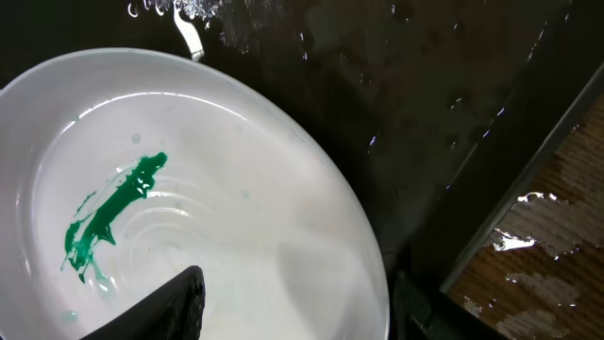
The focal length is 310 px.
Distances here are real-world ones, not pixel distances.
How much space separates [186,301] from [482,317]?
0.115 metres

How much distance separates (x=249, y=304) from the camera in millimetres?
133

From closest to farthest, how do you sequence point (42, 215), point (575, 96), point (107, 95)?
point (575, 96) < point (107, 95) < point (42, 215)

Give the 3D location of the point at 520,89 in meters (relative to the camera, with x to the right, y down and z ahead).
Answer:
(0.072, -0.026, 0.098)

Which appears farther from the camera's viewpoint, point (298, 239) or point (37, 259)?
point (37, 259)

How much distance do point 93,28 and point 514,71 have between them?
0.155m

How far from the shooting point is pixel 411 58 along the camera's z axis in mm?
102

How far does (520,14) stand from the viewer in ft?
0.306

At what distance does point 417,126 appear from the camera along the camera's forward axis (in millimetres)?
107

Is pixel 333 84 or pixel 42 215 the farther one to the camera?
pixel 42 215

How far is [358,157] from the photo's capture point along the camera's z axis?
0.114 m

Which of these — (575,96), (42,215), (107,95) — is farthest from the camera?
(42,215)

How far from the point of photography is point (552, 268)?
0.113 metres

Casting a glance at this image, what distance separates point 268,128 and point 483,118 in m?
0.074

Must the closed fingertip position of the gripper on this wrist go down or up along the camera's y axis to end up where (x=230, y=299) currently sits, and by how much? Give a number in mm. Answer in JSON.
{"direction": "down", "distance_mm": 22}

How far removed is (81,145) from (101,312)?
82mm

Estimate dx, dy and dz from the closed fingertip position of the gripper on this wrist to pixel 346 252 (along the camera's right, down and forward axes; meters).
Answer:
(0.018, -0.003, 0.020)

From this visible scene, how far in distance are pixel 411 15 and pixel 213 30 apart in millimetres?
69

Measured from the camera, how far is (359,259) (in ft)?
0.373

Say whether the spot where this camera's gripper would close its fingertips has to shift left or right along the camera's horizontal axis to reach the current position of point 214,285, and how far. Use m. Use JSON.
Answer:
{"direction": "left", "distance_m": 0.037}

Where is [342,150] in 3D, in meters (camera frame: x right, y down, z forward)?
(0.016, -0.007, 0.114)

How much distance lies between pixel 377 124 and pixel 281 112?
1.36 inches

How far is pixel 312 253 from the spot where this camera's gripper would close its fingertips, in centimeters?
2.6

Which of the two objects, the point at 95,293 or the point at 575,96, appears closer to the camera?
the point at 575,96

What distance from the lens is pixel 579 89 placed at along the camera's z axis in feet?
0.311

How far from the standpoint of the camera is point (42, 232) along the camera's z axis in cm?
14.3

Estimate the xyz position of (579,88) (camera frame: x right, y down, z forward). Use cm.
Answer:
(8.7, -2.5, 9.5)
